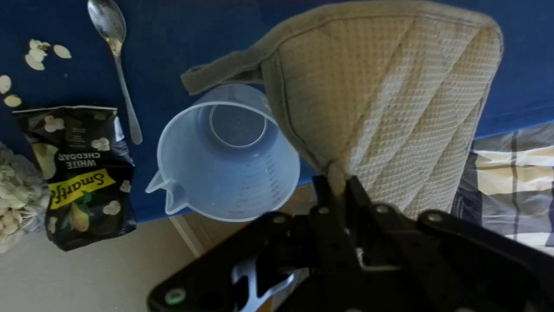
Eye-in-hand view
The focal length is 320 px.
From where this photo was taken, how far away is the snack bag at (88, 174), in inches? 15.5 in.
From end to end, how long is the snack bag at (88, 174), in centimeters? 16.5 cm.
